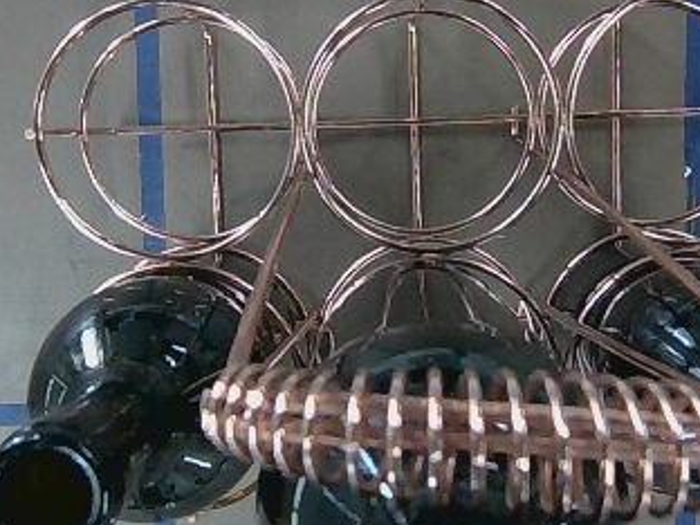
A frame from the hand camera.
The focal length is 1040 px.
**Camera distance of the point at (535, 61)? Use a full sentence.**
From the lens, the point at (535, 61) is about 44.4 cm away.

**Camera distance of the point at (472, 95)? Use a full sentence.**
From the lens, the point at (472, 95) is about 44.7 cm away.

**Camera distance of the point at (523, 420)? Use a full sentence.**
From the lens, the point at (523, 420) is about 14.5 cm away.

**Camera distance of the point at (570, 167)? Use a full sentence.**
From the lens, the point at (570, 167) is about 44.5 cm away.

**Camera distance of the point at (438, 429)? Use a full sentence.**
From the lens, the point at (438, 429) is about 14.4 cm away.

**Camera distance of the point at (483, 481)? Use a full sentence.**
From the lens, the point at (483, 481) is about 14.5 cm away.

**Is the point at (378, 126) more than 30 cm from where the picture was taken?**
yep

